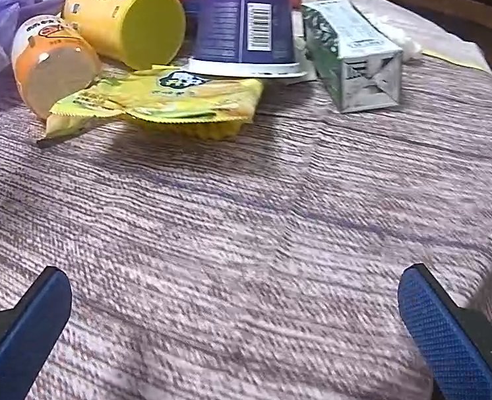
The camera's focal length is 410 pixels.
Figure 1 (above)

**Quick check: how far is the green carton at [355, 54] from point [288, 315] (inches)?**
6.5

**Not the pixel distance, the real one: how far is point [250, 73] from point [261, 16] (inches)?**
1.5

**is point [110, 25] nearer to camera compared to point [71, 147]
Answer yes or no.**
No.

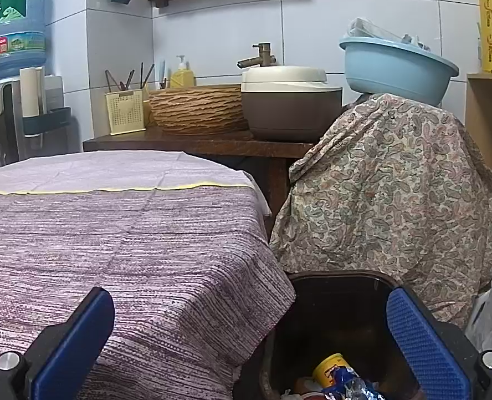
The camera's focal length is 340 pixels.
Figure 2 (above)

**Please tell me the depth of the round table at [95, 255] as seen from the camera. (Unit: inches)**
12.7

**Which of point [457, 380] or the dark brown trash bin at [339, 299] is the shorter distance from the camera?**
point [457, 380]

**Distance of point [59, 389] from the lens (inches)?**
2.6

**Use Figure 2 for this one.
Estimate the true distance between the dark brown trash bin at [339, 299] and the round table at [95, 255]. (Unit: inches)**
16.3

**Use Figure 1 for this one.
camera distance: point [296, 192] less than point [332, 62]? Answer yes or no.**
Yes.

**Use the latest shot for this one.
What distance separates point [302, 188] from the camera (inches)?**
33.3

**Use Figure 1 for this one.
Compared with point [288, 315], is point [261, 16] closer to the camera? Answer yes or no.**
No.

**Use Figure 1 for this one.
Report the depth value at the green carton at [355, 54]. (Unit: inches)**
9.3

